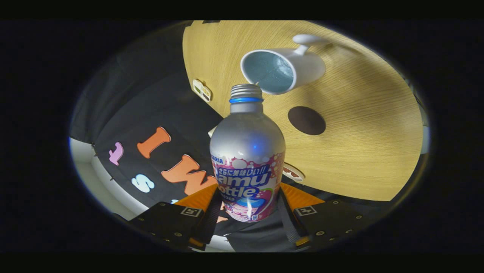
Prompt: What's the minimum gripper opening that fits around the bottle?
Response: It measures about 58 mm.

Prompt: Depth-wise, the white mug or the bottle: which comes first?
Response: The bottle is closest.

